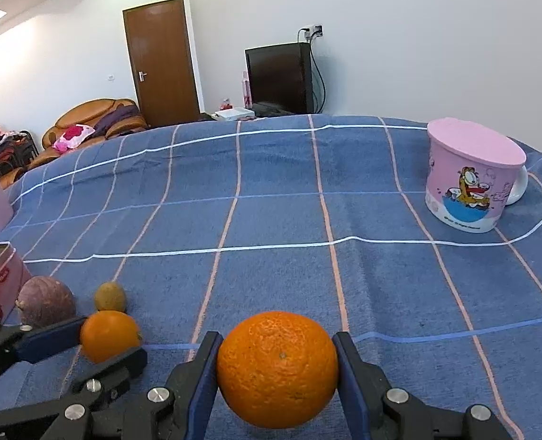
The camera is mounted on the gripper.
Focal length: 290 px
Check which of pixel <35, 166> and pixel <434, 151> is farther from the camera.
Pixel <35, 166>

Going by depth from the camera, is pixel <56, 337> the nearer one relative to pixel <393, 295>? (Y/N)
Y

Say which is nearer to the lens: pixel <485, 187> or pixel <93, 100>.
Pixel <485, 187>

does pixel <438, 285> sit further than 300 mm away from the lens
(Y/N)
N

Let me check the distance from pixel <438, 285> to pixel <485, 187>. A rough figure will do.
100 mm

